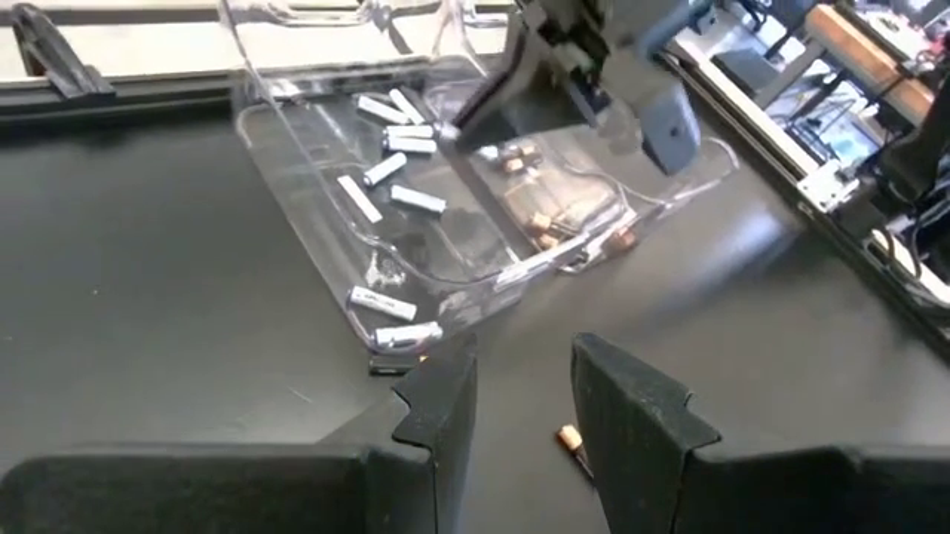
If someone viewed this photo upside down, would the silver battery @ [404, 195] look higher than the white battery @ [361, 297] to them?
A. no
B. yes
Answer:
A. no
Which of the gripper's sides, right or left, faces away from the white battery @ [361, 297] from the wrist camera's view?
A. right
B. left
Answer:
A. right
